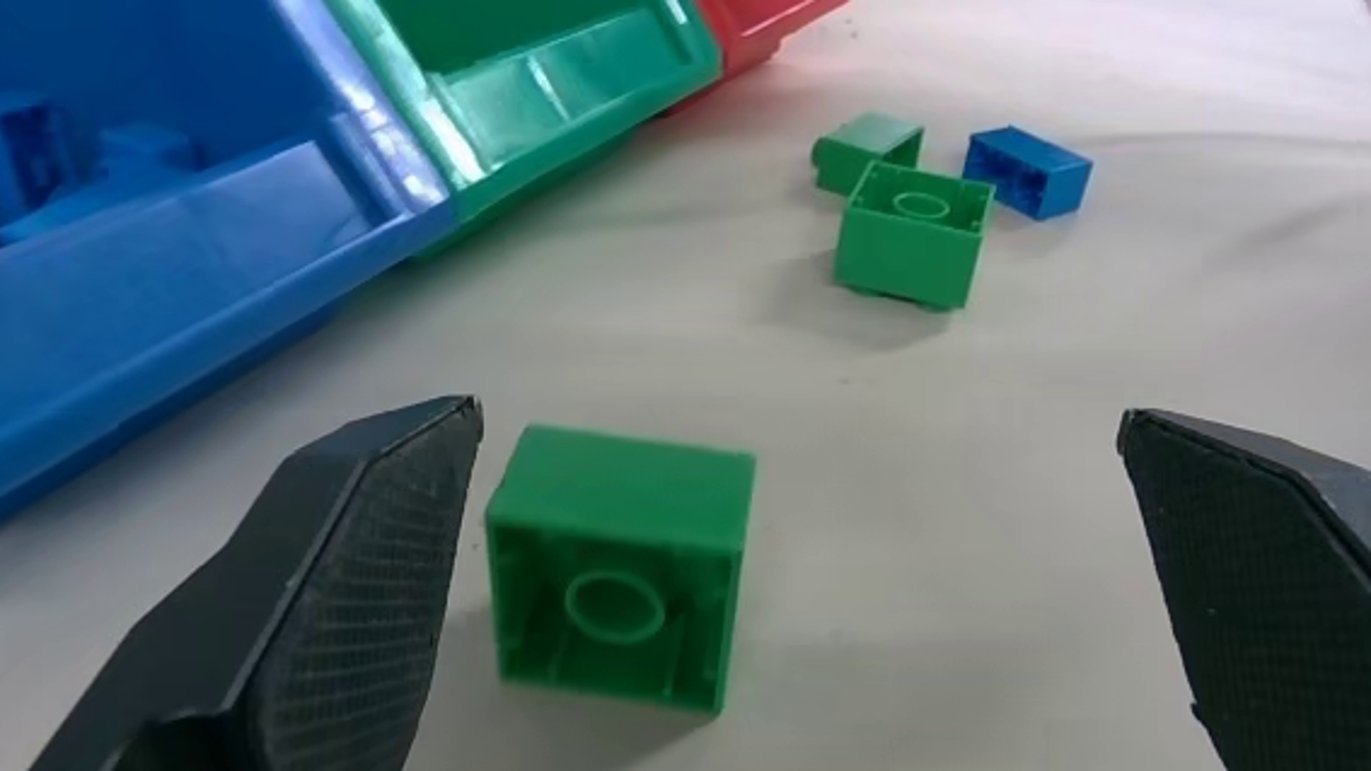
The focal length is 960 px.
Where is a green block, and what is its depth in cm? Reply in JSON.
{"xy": [617, 535], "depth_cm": 11.5}
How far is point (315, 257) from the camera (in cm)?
16.2
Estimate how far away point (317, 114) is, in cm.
17.3
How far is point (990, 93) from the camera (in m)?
0.37
